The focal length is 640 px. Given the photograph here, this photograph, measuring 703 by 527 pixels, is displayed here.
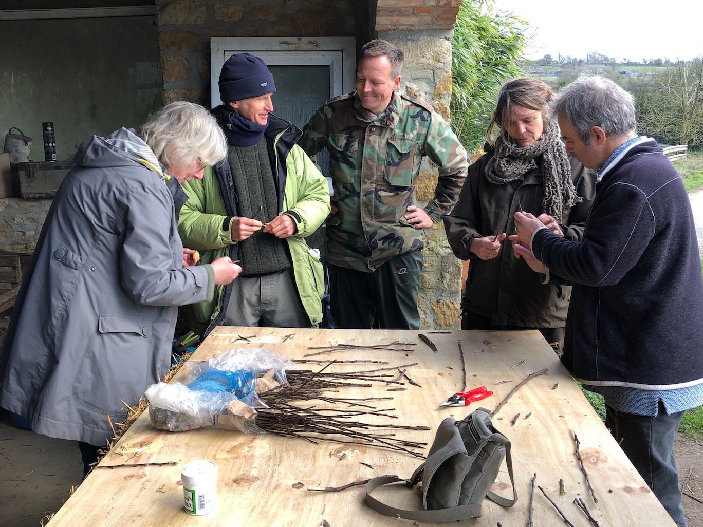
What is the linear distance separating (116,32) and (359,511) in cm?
599

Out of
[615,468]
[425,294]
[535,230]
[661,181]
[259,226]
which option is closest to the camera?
[615,468]

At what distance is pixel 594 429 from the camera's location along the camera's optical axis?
184 cm

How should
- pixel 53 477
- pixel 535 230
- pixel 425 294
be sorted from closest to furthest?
pixel 535 230 → pixel 53 477 → pixel 425 294

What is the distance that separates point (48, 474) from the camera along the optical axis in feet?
12.3

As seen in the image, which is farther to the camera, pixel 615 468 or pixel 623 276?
pixel 623 276

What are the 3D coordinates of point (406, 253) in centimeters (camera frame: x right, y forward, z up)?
(32, 370, 6)

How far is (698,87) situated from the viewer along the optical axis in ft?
22.0

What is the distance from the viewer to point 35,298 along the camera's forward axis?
2.21 metres

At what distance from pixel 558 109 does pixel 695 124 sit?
5.41 m

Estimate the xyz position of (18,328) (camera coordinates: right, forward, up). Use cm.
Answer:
(-116, 222, -23)

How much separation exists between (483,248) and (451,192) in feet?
3.79

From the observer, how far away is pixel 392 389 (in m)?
2.13

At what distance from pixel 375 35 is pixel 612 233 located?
3.03 m

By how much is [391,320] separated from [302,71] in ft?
8.00

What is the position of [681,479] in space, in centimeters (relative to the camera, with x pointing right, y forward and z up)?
(187, 361, -122)

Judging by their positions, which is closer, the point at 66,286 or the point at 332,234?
the point at 66,286

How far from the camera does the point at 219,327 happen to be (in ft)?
9.10

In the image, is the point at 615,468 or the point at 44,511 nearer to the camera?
the point at 615,468

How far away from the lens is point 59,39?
627 cm

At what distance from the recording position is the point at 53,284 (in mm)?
2175

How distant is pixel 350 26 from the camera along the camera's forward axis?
5164mm

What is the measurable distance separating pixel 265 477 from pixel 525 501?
64cm
